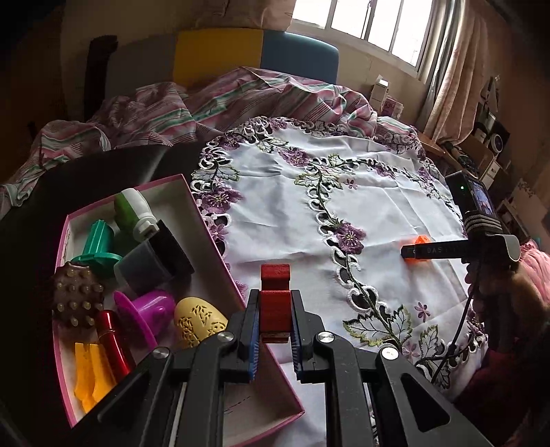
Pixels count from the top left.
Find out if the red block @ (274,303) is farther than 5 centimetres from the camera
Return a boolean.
True
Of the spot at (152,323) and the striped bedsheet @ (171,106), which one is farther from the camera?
The striped bedsheet @ (171,106)
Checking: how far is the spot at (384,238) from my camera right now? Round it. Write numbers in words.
Twenty-nine centimetres
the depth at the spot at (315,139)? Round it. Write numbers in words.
Forty-eight centimetres
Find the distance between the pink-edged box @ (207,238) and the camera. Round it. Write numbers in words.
Twenty centimetres
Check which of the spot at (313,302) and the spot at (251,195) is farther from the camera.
The spot at (251,195)
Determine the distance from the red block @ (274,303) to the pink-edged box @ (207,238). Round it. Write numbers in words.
Twelve centimetres
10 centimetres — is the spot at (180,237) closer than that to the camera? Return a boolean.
False
